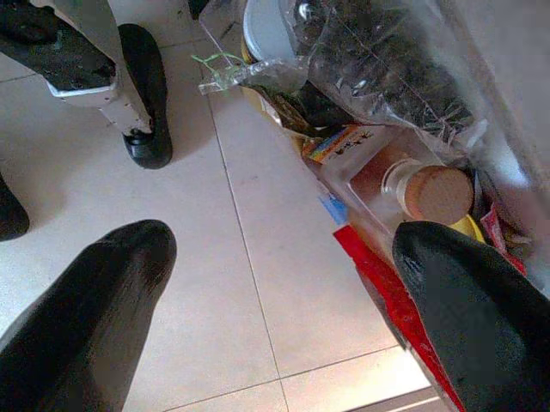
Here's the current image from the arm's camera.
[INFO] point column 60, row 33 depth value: 26.4 centimeters
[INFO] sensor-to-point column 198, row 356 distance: 67.6 centimeters
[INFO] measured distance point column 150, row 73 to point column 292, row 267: 41.4 centimeters
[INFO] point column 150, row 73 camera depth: 54.4 centimeters
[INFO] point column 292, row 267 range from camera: 66.0 centimeters
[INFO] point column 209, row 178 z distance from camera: 60.9 centimeters
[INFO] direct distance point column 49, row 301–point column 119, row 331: 1.4 centimeters
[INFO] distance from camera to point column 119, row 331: 6.8 centimeters
